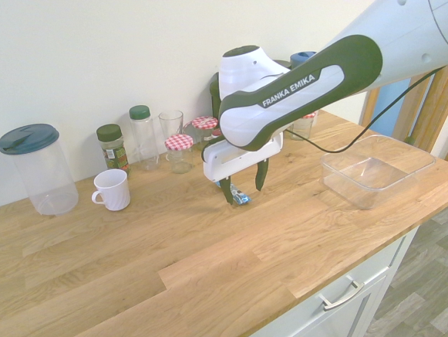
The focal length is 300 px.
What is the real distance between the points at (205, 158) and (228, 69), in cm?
18.0
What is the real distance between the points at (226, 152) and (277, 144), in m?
0.144
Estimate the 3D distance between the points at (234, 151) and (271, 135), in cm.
18.9
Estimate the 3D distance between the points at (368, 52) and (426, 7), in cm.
5.9
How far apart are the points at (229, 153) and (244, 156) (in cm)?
4.6
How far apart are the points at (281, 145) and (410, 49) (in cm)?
39.1
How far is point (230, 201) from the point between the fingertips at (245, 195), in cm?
5.0
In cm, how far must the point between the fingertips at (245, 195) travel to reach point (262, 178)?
5.9
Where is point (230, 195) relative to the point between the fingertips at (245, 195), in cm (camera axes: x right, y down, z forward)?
-4.3, 0.0, -4.5
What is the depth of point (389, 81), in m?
0.348
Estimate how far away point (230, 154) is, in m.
0.639
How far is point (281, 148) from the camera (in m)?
0.706
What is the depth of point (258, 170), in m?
0.734
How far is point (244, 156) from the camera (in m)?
0.660
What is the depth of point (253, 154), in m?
0.672
